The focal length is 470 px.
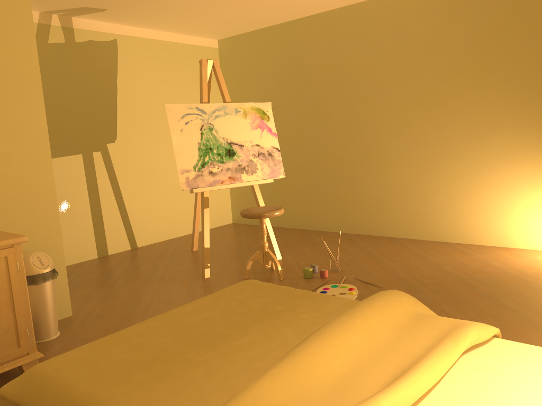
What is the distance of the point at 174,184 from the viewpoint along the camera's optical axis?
5.59m

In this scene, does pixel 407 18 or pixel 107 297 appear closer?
pixel 107 297

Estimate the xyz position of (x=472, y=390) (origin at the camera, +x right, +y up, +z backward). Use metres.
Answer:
(0.56, -0.52, -1.29)

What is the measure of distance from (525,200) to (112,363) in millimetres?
3733

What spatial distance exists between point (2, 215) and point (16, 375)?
3.21 feet

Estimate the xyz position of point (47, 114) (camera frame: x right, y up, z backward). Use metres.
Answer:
(-2.10, 0.83, -4.41)

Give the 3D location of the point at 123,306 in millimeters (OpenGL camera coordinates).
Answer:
(-1044, -733, -3323)

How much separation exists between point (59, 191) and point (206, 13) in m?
2.29

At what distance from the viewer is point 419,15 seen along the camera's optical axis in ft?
14.3

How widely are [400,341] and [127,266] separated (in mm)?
3409

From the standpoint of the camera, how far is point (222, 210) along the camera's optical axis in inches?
245

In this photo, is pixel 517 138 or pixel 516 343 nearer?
pixel 516 343

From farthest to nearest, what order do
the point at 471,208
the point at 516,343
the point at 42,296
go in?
the point at 471,208 > the point at 42,296 > the point at 516,343

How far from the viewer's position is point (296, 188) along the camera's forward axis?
5.59 metres

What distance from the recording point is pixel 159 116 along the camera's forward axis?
5.39 metres

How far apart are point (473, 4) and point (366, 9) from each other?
104 cm

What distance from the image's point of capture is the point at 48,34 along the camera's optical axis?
14.4 ft

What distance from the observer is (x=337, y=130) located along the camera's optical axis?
5.12 metres

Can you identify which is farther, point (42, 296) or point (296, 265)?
point (296, 265)

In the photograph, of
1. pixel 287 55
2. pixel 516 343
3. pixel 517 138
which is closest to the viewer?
pixel 516 343

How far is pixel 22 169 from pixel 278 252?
2228 millimetres

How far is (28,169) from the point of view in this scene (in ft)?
9.67

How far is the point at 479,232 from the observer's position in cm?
432
